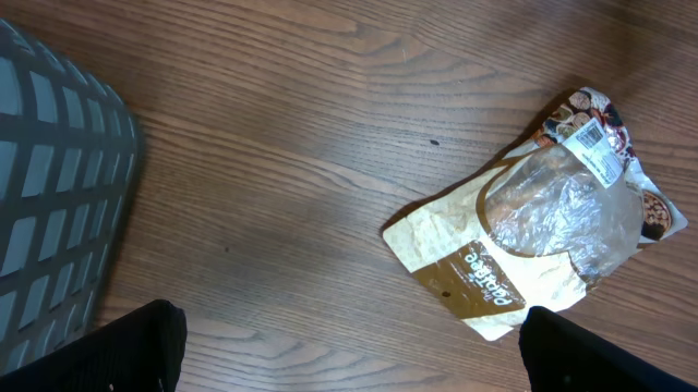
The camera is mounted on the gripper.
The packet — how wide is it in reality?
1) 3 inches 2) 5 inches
2) 5 inches
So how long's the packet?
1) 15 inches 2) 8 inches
2) 8 inches
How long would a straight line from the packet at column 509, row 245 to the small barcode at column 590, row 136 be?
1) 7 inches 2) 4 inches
2) 4 inches
